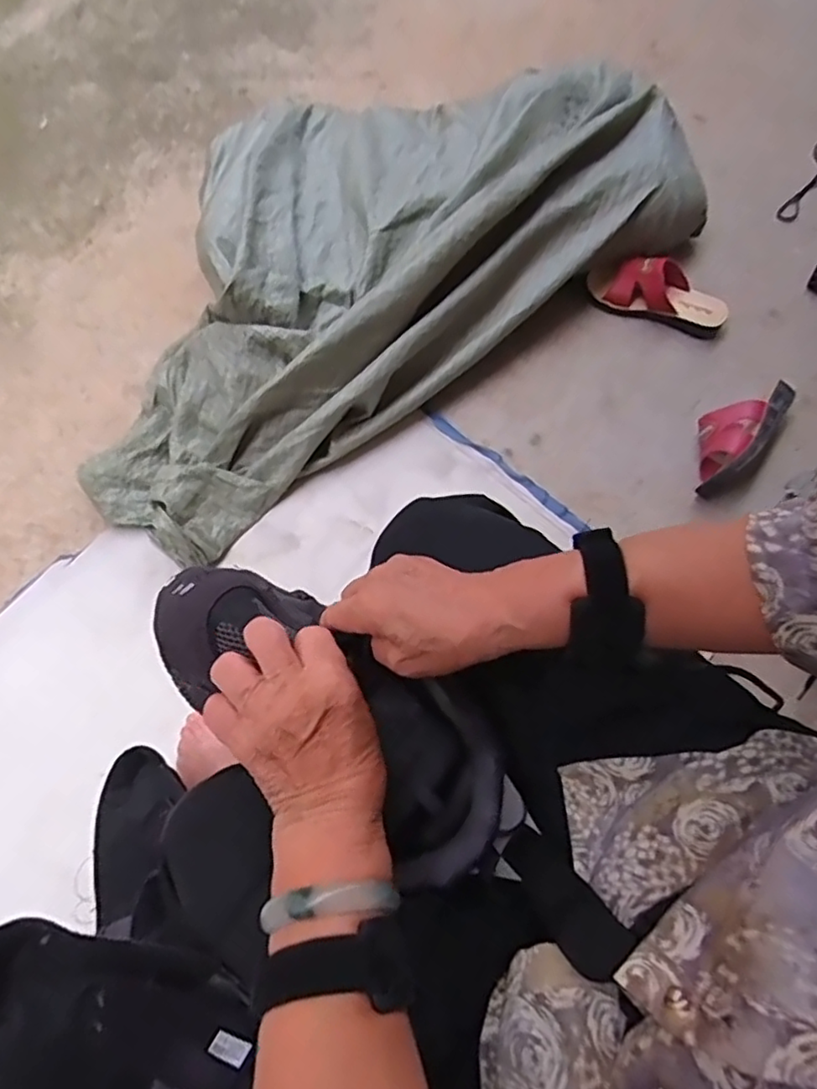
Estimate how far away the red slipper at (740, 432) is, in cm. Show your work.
Edge pixels: (789, 384), (697, 495)
Physical size across the view ~ 22.0 cm
Size in pixels = sqrt((789 - 697)**2 + (495 - 384)**2) = 144 px
Focal length ~ 630 px
Distance from the camera = focal length * physical size / size in pixels = 630 * 22.0 / 144 = 96.2 cm
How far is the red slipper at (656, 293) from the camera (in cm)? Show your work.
Edge pixels: (587, 275), (728, 315)
Physical size across the view ~ 24.8 cm
Size in pixels = sqrt((728 - 587)**2 + (315 - 275)**2) = 147 px
Distance from the camera = focal length * physical size / size in pixels = 630 * 24.8 / 147 = 106.3 cm
